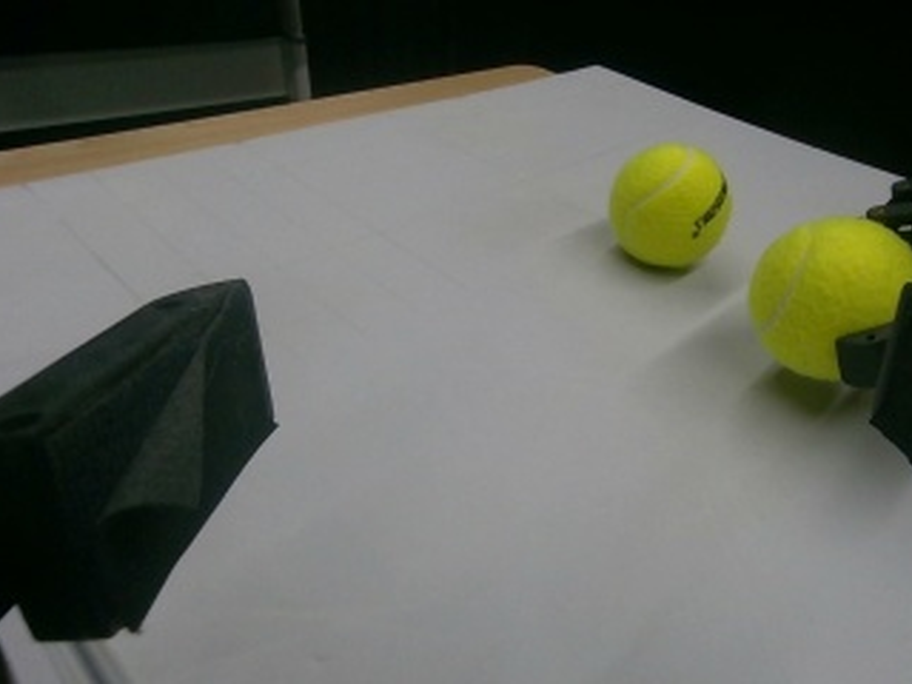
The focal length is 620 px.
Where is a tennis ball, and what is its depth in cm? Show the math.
Pixel: (836, 269)
Opposite edges: (770, 352), (878, 227)
Apparent size = sqrt((878 - 770)^2 + (352 - 227)^2) = 165 px
Real size: about 6.1 cm
Depth = focal length * real size / apparent size = 620 * 6.1 / 165 = 22.9 cm
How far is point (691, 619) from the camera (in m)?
0.190
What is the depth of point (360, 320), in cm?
28.4
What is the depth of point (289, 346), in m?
0.264
